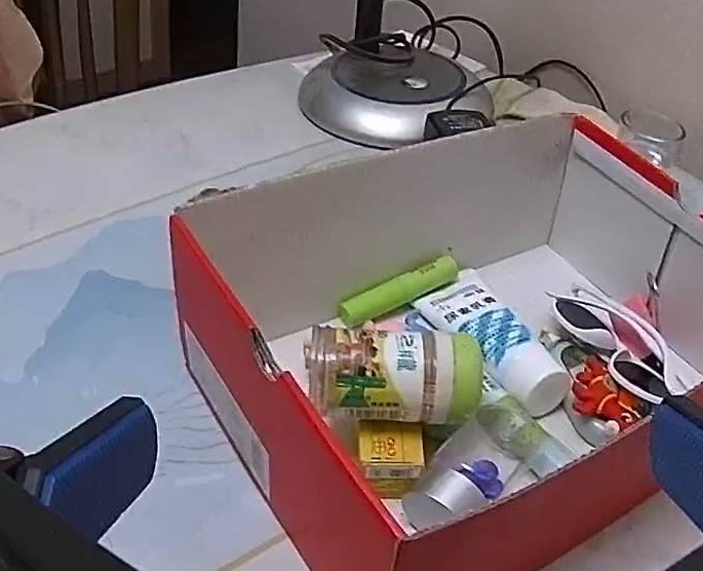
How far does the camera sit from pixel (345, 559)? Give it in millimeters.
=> 300 millimeters
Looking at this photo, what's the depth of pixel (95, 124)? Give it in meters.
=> 0.665 meters
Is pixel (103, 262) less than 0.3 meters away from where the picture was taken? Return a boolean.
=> False
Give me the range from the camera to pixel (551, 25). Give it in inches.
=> 31.9 inches
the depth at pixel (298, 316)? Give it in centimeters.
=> 46.9 centimeters
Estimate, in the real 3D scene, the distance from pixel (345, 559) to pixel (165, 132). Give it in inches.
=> 18.2 inches
